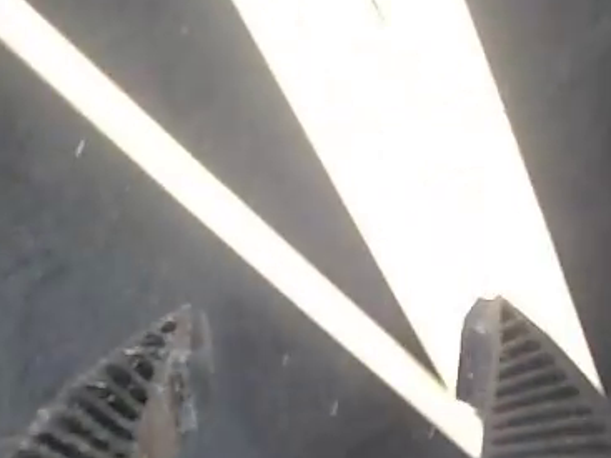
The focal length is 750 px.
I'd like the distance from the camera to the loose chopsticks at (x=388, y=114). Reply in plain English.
The distance between the lens and the loose chopsticks at (x=388, y=114) is 130mm.
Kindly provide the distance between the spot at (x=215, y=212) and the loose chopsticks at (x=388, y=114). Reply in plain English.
A straight line from the spot at (x=215, y=212) to the loose chopsticks at (x=388, y=114) would be 34mm long.
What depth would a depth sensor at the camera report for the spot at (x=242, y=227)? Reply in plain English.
The camera's distance to the spot at (x=242, y=227) comes out to 133mm.
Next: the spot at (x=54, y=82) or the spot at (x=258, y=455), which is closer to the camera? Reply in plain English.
Of the spot at (x=54, y=82) and the spot at (x=258, y=455), the camera is closer to the spot at (x=54, y=82).
